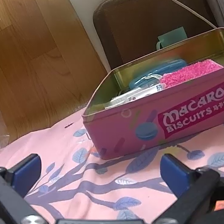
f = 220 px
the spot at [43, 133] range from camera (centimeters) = 53.5
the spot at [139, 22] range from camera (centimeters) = 56.2
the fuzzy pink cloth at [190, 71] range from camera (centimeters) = 33.6
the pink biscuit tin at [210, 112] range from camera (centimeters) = 23.7
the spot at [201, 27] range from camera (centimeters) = 58.6
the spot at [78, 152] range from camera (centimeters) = 33.9
